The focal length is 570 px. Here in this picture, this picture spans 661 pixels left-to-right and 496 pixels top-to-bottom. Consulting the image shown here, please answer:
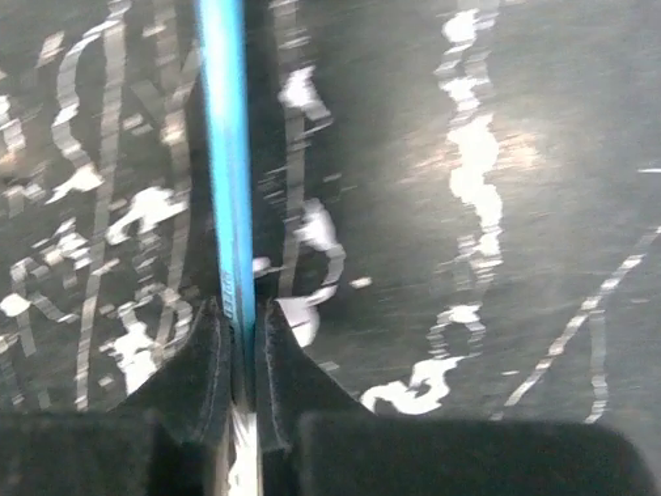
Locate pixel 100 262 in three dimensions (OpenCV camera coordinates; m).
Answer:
(-0.062, 0.004, 0.146)

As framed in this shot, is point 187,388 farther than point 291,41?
No

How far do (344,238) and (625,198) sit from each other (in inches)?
2.51

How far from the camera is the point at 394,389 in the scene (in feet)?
0.546

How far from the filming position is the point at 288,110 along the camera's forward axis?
127mm

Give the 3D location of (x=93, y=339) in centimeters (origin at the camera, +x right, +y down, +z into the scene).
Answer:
(-7.0, 2.7, 15.9)

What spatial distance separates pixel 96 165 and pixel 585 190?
0.377ft

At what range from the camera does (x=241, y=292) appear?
142 mm

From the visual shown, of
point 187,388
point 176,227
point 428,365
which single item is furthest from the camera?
point 428,365

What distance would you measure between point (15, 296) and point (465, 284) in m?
0.124

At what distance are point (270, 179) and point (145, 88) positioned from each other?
3.6 centimetres

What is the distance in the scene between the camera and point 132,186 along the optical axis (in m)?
0.135

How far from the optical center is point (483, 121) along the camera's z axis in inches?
5.06

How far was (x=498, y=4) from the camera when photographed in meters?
0.117

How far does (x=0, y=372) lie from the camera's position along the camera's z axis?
0.543ft

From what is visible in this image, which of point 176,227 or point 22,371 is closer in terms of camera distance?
point 176,227

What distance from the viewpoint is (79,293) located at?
15.1 centimetres

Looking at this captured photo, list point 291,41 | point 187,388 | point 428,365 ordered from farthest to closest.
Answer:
1. point 428,365
2. point 291,41
3. point 187,388

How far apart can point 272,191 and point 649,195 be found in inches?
3.36

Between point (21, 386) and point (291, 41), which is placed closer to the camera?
point (291, 41)

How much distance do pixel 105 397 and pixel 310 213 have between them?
9.1cm

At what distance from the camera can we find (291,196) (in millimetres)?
137

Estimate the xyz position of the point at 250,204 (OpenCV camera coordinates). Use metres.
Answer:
(-0.020, -0.011, 0.138)
